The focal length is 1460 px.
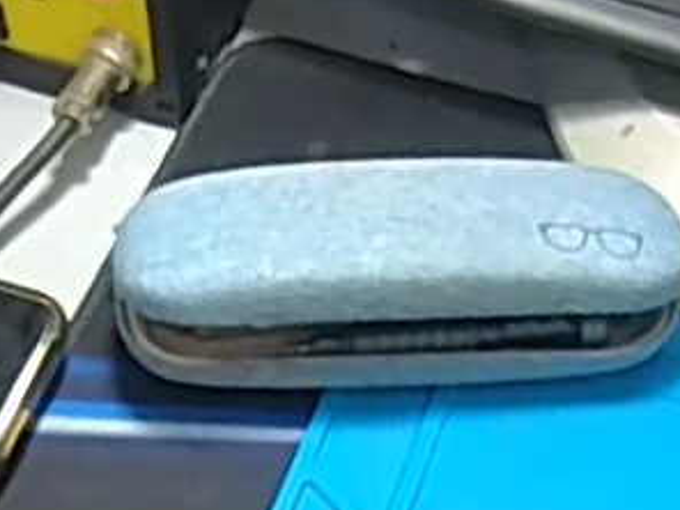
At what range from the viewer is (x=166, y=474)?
0.409m

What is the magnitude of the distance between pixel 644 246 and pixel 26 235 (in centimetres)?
19.5

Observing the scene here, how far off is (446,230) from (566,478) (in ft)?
0.253

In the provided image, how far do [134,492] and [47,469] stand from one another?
0.085 ft

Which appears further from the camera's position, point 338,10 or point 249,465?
point 338,10

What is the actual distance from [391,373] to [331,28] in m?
0.158

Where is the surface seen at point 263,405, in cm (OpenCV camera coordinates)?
(-2.2, 4.3, 41.7)

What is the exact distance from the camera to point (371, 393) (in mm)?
417

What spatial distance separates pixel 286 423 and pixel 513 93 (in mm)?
150

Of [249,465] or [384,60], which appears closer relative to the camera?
[249,465]

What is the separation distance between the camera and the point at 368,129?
1.603 feet

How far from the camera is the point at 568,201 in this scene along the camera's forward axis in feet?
1.335

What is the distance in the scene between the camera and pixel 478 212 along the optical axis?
401mm

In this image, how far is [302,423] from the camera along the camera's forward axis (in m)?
0.415

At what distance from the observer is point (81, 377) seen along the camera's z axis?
426 mm

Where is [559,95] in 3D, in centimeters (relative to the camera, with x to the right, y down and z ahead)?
(7.3, -5.3, 48.6)

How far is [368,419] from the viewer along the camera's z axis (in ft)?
1.359

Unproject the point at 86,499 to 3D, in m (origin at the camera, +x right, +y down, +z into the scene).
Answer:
(-0.069, 0.067, 0.403)

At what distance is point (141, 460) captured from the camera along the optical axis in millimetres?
412

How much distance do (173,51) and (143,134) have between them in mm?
32
